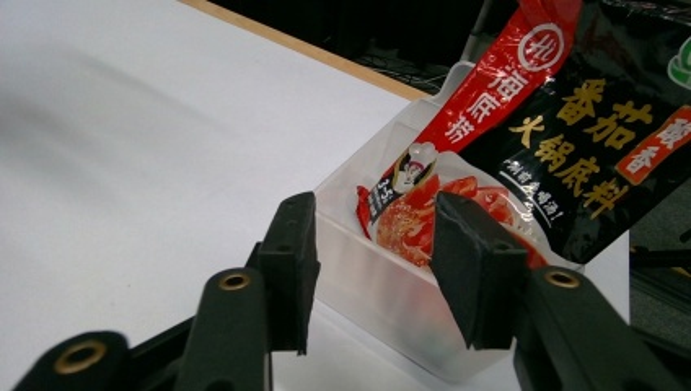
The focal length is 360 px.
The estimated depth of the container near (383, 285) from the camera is 17.2 cm.
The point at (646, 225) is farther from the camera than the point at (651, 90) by 125.7 cm.
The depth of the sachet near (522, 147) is 19.6 cm.
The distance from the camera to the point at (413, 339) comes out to 19.0 cm.
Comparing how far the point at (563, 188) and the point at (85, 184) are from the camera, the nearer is the point at (563, 188).
